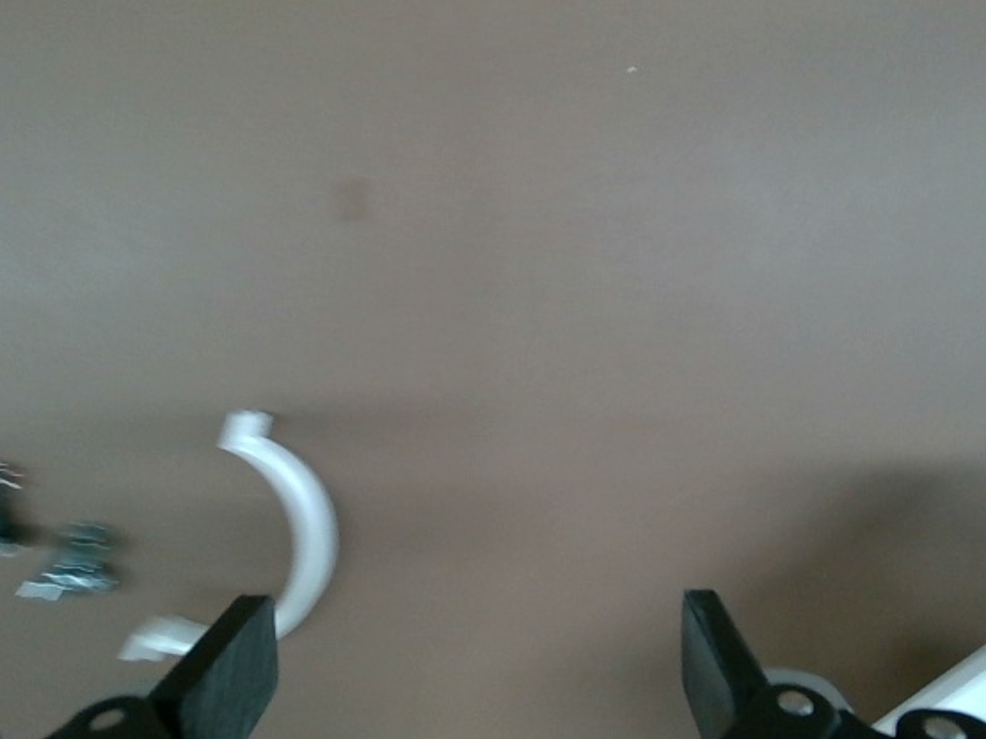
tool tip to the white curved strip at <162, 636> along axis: 30.4cm.
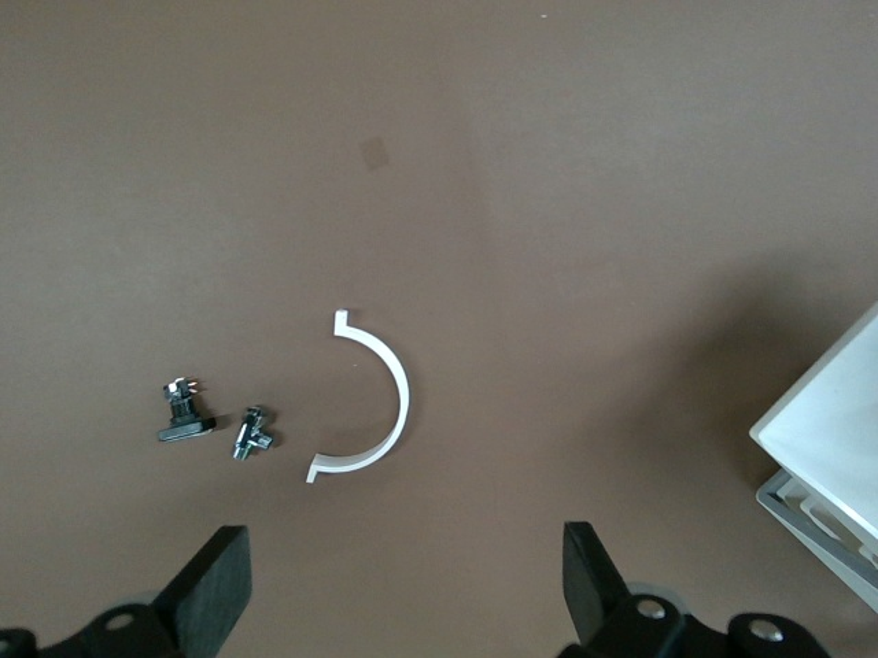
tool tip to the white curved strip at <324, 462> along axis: 40.7cm.
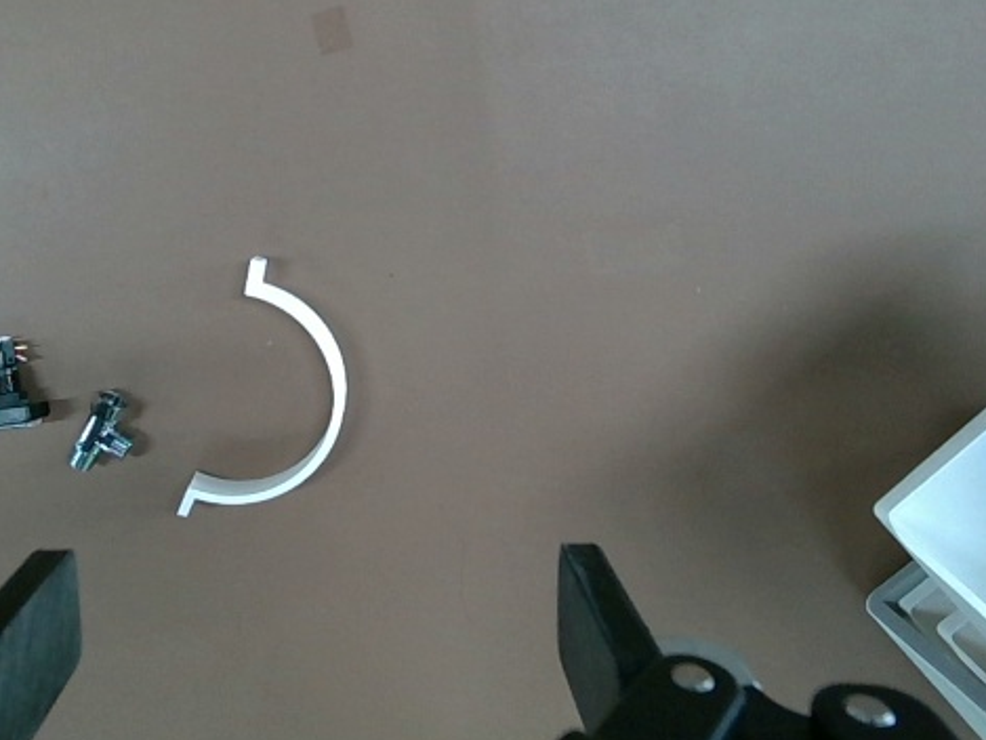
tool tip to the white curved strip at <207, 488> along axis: 40.6cm.
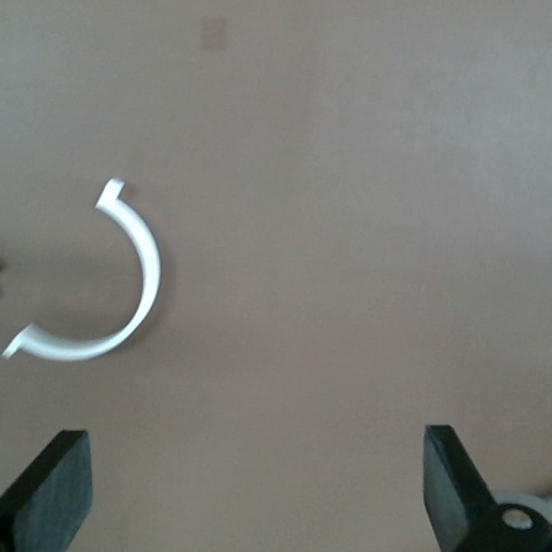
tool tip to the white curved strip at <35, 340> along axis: 36.3cm.
